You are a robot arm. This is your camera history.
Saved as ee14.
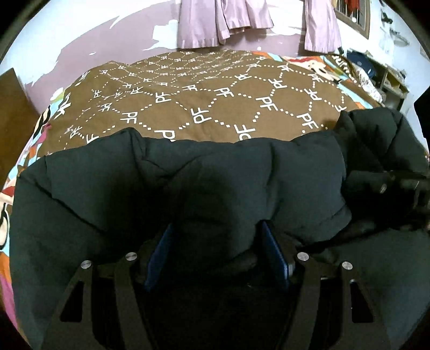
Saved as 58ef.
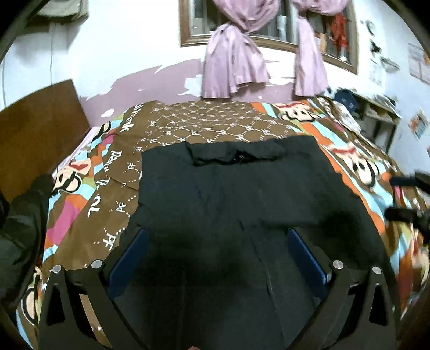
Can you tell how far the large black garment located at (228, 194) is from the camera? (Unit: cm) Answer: 33.6 cm
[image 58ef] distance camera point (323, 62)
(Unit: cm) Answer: 93.7 cm
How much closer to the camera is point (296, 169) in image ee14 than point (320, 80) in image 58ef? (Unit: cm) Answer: 90.1 cm
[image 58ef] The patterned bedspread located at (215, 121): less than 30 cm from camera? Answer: no
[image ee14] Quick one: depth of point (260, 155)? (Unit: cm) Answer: 12.5 cm
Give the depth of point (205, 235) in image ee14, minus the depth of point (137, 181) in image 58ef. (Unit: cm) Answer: -30.2 cm
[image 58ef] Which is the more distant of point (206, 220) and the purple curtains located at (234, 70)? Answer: the purple curtains located at (234, 70)
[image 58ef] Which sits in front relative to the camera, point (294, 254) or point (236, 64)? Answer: point (294, 254)
